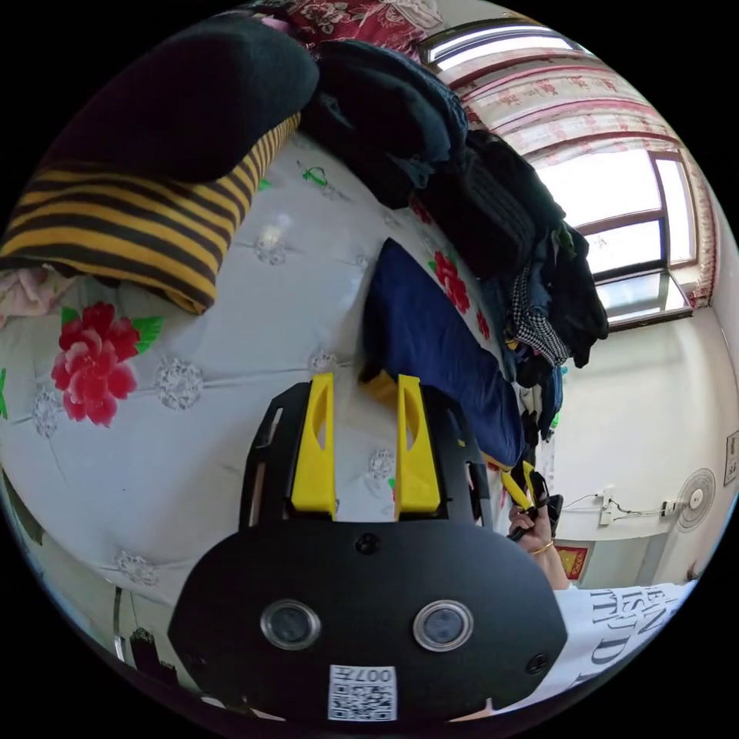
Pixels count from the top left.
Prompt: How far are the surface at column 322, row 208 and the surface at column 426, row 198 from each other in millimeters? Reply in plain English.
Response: The direct distance between the surface at column 322, row 208 and the surface at column 426, row 198 works out to 331 millimeters.

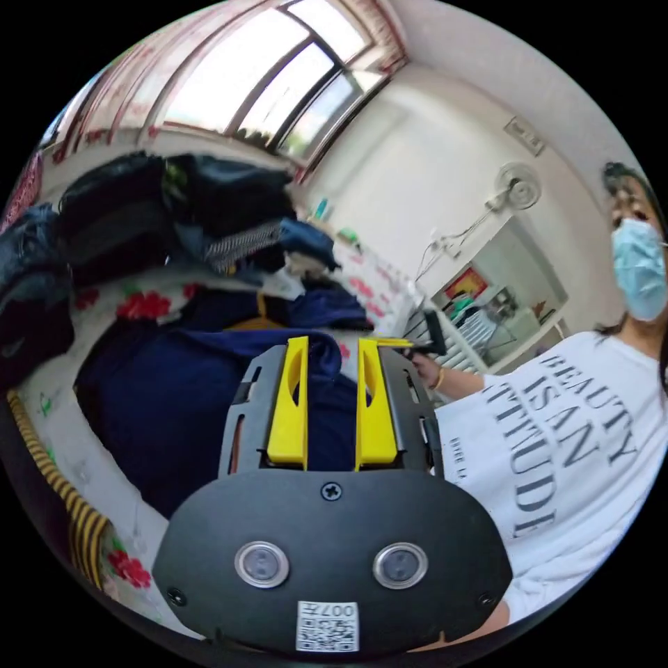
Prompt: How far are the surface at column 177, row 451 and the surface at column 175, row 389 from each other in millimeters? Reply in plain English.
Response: The direct distance between the surface at column 177, row 451 and the surface at column 175, row 389 works out to 141 millimeters.

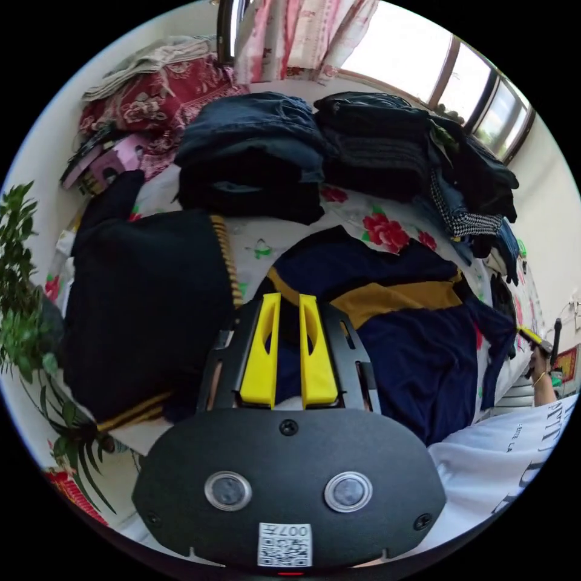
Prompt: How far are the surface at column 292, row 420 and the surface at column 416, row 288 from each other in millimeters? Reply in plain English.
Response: The direct distance between the surface at column 292, row 420 and the surface at column 416, row 288 works out to 400 millimeters.

